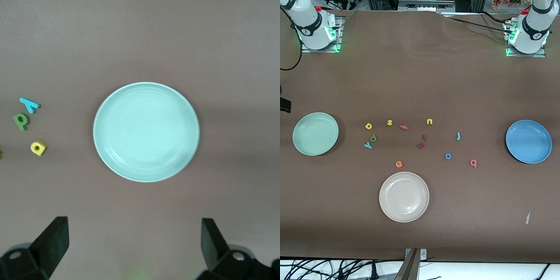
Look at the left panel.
in gripper frame, up/down to the green plate near <146, 132>? (in centimetres) Just the number. Positive means down.
-4.4
How far is it, along the gripper's heading, from the fingertips to the green plate near <146, 132>? (in centimetres) Just the number.
29.1
left/right distance from the fingertips to the green plate near <146, 132>
(in centimetres) Just the number. Use signs: + is right.
+0.2
